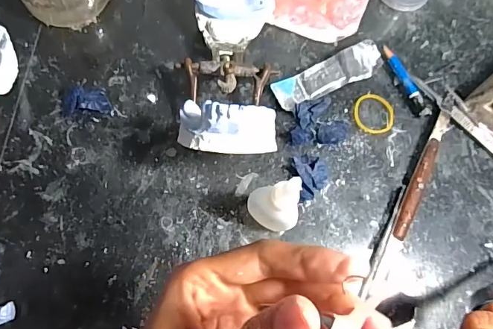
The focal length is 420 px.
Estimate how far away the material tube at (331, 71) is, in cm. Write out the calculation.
Opposite edges: (276, 99), (380, 53)
Real size ≈ 9.1 cm
Apparent size = √((380 − 276)² + (99 − 53)²) = 114 px
Distance from the camera = focal length × real size ÷ apparent size = 420 × 9.1 ÷ 114 = 33.5 cm
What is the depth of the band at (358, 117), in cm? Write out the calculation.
Opposite edges: (373, 93), (373, 135)
Real size ≈ 3.2 cm
Apparent size = 135 − 93 = 42 px
Distance from the camera = focal length × real size ÷ apparent size = 420 × 3.2 ÷ 42 = 32.0 cm
